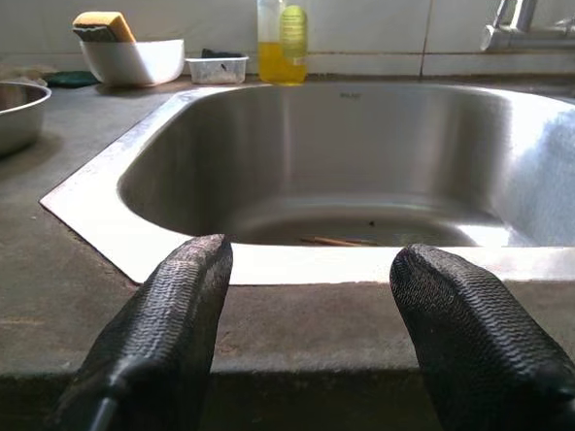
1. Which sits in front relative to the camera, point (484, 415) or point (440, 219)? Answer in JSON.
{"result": "point (484, 415)"}
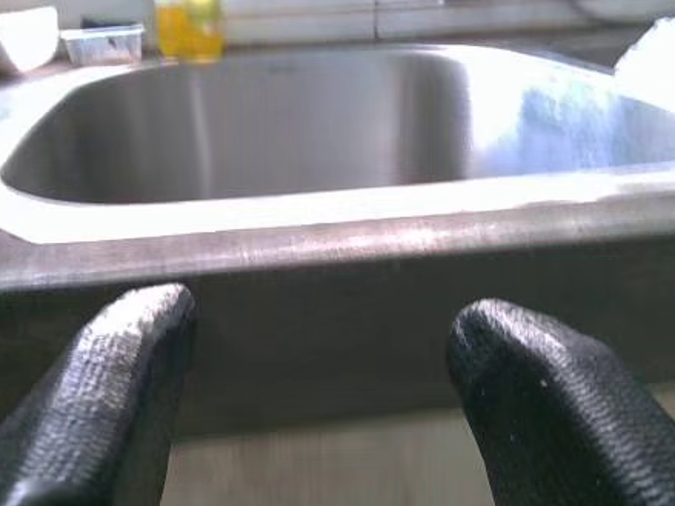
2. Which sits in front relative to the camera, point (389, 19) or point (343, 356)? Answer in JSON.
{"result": "point (343, 356)"}
